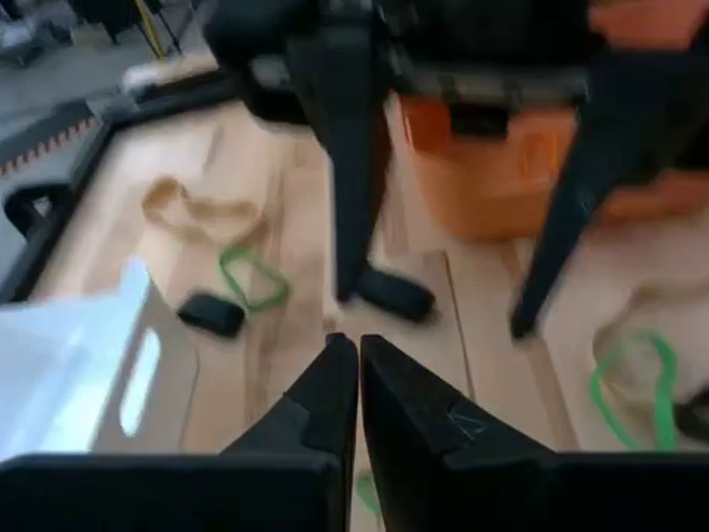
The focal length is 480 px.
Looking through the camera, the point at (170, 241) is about 40.8 cm away.
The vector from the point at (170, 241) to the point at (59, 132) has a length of 276.5 cm.
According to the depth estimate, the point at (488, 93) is 15.7 cm from the camera.
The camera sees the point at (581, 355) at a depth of 27.0 cm.
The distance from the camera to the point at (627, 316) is 27.6 cm.
